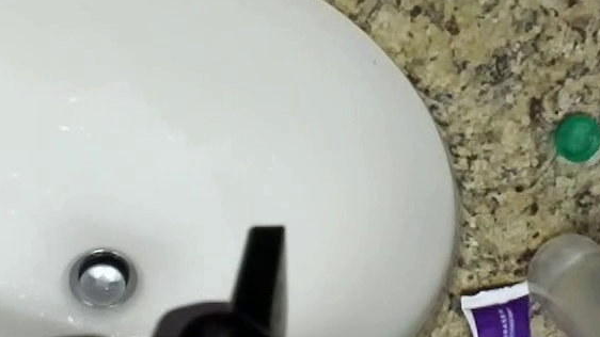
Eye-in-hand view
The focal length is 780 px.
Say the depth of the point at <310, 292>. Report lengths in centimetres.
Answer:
Its depth is about 57.1 cm.
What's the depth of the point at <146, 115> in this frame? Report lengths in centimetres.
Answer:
About 50.6 cm.
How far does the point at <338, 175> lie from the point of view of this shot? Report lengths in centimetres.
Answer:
Its depth is about 53.4 cm.
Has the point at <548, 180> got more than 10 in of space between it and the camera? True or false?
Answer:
True
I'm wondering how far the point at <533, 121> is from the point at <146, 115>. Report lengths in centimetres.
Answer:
The distance is about 24.8 cm.
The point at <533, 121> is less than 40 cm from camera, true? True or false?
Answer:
False
